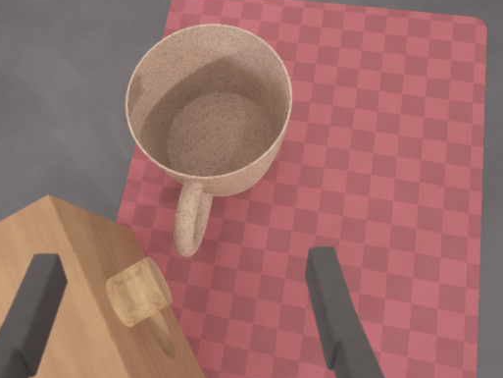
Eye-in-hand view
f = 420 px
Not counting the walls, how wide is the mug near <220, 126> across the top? 3.2 inches
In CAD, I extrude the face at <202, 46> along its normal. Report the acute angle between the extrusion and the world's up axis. 87 degrees
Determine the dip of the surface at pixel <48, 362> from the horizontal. 0 degrees
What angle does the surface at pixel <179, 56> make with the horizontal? 87 degrees
